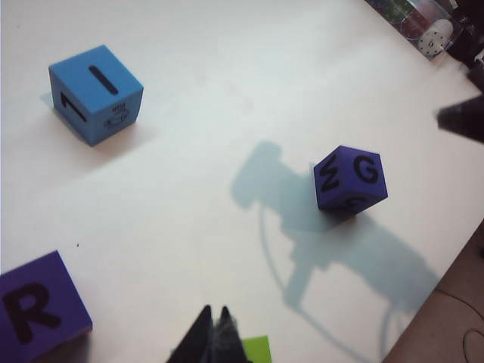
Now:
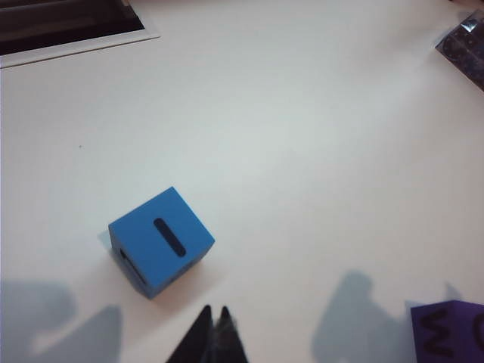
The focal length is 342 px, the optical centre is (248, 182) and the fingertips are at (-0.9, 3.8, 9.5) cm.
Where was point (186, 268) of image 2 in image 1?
[120, 109]
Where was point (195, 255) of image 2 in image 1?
[127, 95]
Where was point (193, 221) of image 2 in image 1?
[124, 72]
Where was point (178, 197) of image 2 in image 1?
[109, 52]
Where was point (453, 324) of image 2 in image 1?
[339, 162]
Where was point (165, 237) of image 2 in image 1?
[100, 80]
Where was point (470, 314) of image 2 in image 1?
[352, 155]
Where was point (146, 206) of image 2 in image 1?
[81, 57]
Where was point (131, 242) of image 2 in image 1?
[69, 79]
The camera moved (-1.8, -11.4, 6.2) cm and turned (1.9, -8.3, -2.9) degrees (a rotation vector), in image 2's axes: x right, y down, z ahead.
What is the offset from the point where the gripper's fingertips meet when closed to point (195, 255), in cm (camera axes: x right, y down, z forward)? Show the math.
Match in image 1: (127, 95)
Lens distortion: small
Without the rotation = (127, 95) rotated by (-1.9, 8.3, 2.9) degrees = (185, 106)
Disparity in y = 106 - 255 = -149 px
Pixels from centre = 106 - 182 = -76 px
Depth = (focal length * move down - pixels from centre * move ahead) / disparity = (342 * (-11.4) - (-76) * 6.2) / (-149) = (-3898.8 - (-471.2)) / (-149) = -3427.6 / (-149) = 23.0 cm
Right of the camera = (x - centre x) * depth / focal length = (195 - 248) * 23.0 / 342 = -3.6 cm
Down from the camera = (y - centre y) * depth / focal length = (255 - 182) * 23.0 / 342 = 4.9 cm
From the fingertips = (right, down, depth) - fingertips = (-3.6, 4.9, 23.0) - (-0.9, 3.8, 9.5) = (-2.7, 1.1, 13.5) cm
Between the fingers? no
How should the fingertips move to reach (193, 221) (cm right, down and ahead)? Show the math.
Match in image 1: (124, 72)
Lens distortion: small
Without the rotation = (124, 72) rotated by (-1.9, 8.3, 2.9) degrees = (184, 84)
Disparity in y = 84 - 221 = -137 px
Pixels from centre = 84 - 182 = -98 px
Depth = (focal length * move down - pixels from centre * move ahead) / disparity = (342 * (-11.4) - (-98) * 6.2) / (-137) = (-3898.8 - (-607.6)) / (-137) = -3291.2 / (-137) = 24.0 cm
Right of the camera = (x - centre x) * depth / focal length = (193 - 248) * 24.0 / 342 = -3.9 cm
Down from the camera = (y - centre y) * depth / focal length = (221 - 182) * 24.0 / 342 = 2.7 cm
From the fingertips = (right, down, depth) - fingertips = (-3.9, 2.7, 24.0) - (-0.9, 3.8, 9.5) = (-3.0, -1.1, 14.5) cm
Between the fingers? no
